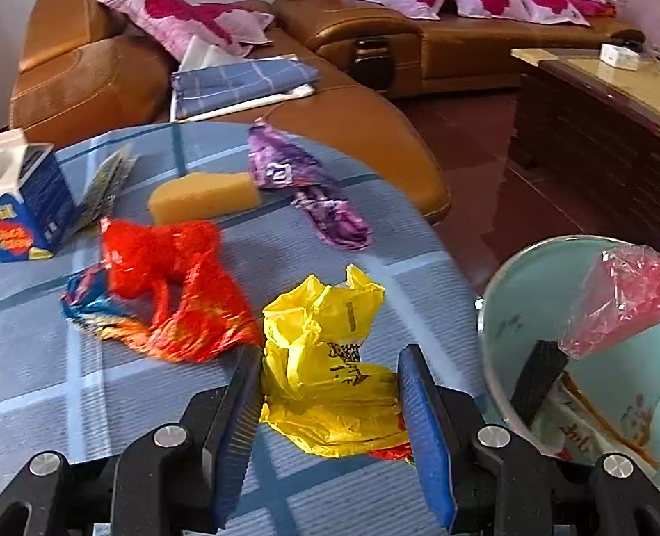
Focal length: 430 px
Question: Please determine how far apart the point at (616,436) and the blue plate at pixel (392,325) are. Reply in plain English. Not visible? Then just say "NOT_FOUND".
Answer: NOT_FOUND

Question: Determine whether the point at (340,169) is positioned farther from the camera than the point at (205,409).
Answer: Yep

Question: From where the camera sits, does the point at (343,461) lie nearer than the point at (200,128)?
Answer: Yep

